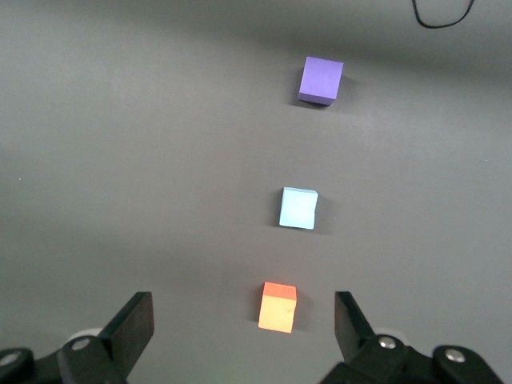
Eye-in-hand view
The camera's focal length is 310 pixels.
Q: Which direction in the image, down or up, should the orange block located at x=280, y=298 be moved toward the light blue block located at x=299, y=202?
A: Up
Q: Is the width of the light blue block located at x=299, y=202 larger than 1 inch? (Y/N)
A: Y
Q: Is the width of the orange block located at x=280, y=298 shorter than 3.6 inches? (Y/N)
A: Y
